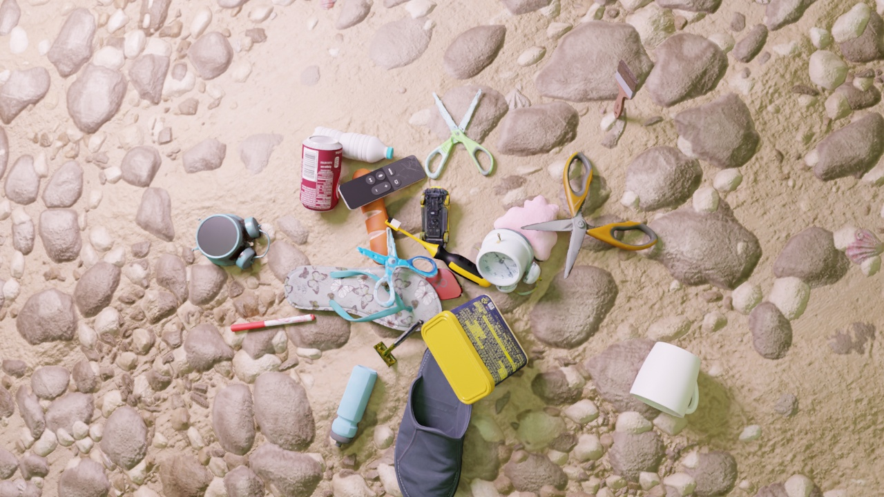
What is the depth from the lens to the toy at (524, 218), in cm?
100.4
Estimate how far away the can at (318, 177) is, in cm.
102.5
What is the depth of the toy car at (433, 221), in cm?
103.1
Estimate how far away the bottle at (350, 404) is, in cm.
100.4
